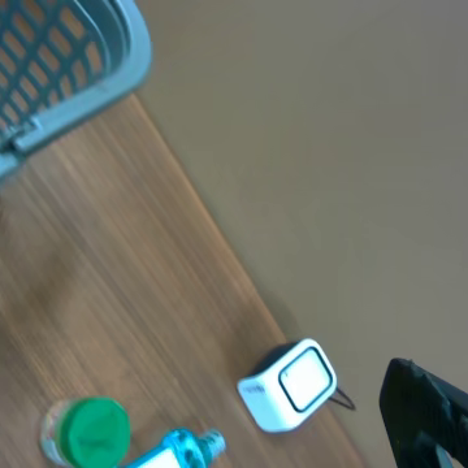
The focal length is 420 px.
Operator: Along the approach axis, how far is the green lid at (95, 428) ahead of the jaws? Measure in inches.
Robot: 8.2 inches in the pointing direction.
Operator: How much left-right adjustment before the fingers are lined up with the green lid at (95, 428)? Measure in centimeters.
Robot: My estimate is 7.4 centimeters left.
